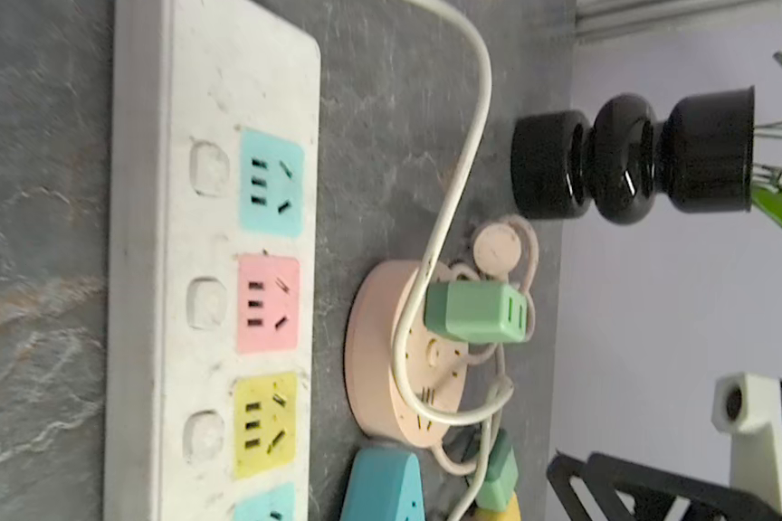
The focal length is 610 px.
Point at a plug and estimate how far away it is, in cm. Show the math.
Pixel: (473, 313)
Endpoints: (476, 346), (478, 280)
Size in pixels = √((478 - 476)² + (346 - 280)²) = 66 px
Real size ≈ 3.3 cm
Distance from the camera = focal length × real size / size in pixels = 610 × 3.3 / 66 = 30.5 cm
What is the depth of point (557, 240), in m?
0.67
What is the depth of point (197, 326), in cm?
19.7
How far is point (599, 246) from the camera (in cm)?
72.0
